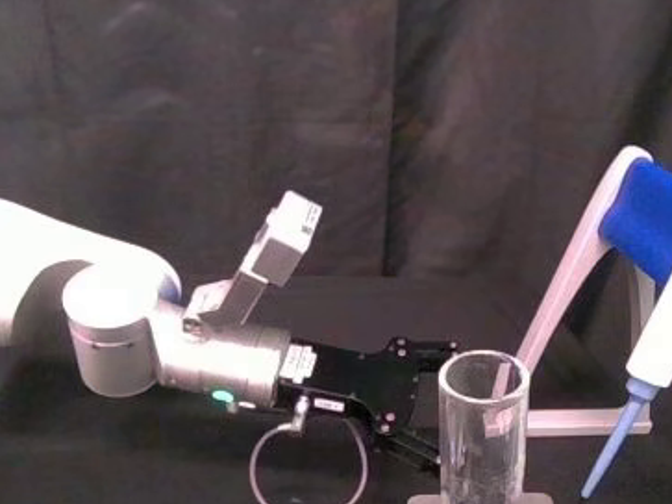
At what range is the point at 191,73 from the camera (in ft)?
2.798

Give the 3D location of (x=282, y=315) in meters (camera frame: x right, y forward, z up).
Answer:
(-0.061, 0.862, -0.075)

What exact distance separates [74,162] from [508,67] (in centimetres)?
52.6

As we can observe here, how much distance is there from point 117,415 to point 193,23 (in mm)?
433

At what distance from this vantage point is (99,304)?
501 millimetres

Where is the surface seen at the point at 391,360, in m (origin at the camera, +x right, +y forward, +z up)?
(0.041, 0.532, -0.080)

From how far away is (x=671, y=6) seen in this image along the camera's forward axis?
0.852m

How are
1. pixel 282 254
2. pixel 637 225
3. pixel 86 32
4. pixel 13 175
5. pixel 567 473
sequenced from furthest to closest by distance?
1. pixel 13 175
2. pixel 86 32
3. pixel 567 473
4. pixel 637 225
5. pixel 282 254

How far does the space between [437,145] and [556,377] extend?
336 mm

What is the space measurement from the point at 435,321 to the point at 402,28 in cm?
34.6

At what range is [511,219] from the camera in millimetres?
969

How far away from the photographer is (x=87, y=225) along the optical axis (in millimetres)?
916

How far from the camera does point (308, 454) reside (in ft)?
2.018

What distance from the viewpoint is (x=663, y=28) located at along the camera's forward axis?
86.0 cm

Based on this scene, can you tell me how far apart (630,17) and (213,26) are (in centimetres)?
48.9

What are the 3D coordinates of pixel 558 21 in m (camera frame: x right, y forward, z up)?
(0.270, 0.872, 0.280)

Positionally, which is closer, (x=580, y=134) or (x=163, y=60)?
(x=163, y=60)

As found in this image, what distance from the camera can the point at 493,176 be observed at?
3.102 ft

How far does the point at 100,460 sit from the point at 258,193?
409mm

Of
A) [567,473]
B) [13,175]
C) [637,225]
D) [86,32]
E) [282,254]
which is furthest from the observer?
[13,175]

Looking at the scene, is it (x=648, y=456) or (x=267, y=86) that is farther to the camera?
(x=267, y=86)

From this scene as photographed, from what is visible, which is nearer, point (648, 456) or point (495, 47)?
point (648, 456)

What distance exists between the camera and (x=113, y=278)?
20.32 inches
